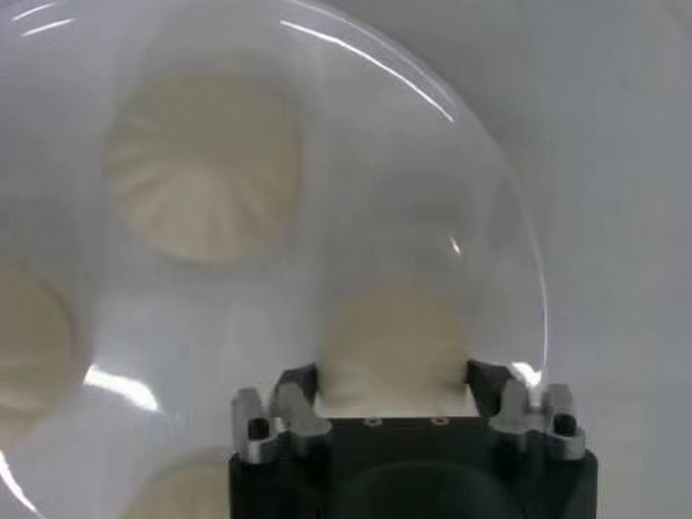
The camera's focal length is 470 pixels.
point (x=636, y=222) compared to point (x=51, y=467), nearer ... point (x=51, y=467)
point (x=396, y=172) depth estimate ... 22.2 cm
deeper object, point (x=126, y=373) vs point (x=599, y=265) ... point (x=599, y=265)
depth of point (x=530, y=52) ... 24.3 cm
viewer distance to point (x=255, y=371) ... 22.5 cm
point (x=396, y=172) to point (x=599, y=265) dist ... 13.4 cm
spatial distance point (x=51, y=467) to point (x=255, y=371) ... 10.0 cm
